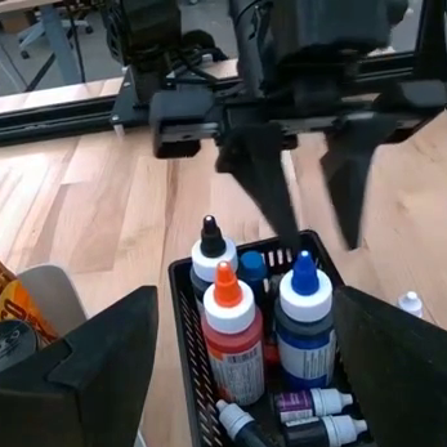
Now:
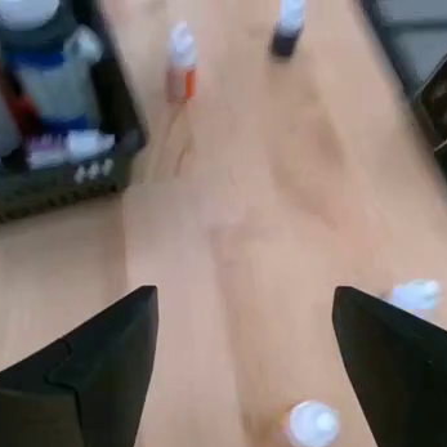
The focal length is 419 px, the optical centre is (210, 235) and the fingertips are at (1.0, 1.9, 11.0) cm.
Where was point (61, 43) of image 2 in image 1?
[328, 330]
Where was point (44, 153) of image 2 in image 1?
[295, 414]
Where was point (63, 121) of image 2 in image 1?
[308, 380]
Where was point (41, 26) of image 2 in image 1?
[315, 319]
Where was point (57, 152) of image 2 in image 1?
[308, 415]
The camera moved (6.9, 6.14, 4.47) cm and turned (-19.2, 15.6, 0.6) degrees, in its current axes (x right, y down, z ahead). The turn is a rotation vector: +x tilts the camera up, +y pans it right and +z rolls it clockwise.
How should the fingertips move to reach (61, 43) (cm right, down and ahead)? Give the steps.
In image 1: (328, 330)
Lens distortion: small
Corrected for the turn = (328, 330) rotated by (19.2, -15.6, -0.6) degrees = (209, 186)
Parallax in x = 209 - 61 = 148 px
Pixels from centre = 209 - 210 = -1 px
Depth = (focal length * move right - pixels from centre * move ahead) / parallax = (419 * 6.9 - (-1) * 4.47) / 148 = (2891.1 - (-4.47)) / 148 = 2895.57 / 148 = 19.6 cm
Right of the camera: about -7.0 cm
Down from the camera: about -9.1 cm
Offset = (right, down, depth) - fingertips = (-7.0, -9.1, 19.6) - (1.0, 1.9, 11.0) = (-8.0, -11.0, 8.6) cm
If I closed now, would that point be between the fingertips? no
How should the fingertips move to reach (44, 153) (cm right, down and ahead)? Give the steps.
In image 1: (295, 414)
Lens distortion: small
Corrected for the turn = (295, 414) rotated by (19.2, -15.6, -0.6) degrees = (178, 261)
Parallax in x = 178 - 44 = 134 px
Pixels from centre = 178 - 210 = -32 px
Depth = (focal length * move right - pixels from centre * move ahead) / parallax = (419 * 6.9 - (-32) * 4.47) / 134 = (2891.1 - (-143.04)) / 134 = 3034.14 / 134 = 22.6 cm
Right of the camera = (x - centre x) * depth / focal length = (44 - 210) * 22.6 / 419 = -9.0 cm
Down from the camera = (y - centre y) * depth / focal length = (153 - 235) * 22.6 / 419 = -4.4 cm
Offset = (right, down, depth) - fingertips = (-9.0, -4.4, 22.6) - (1.0, 1.9, 11.0) = (-10.0, -6.3, 11.6) cm
If I closed now, would that point be between the fingertips? no
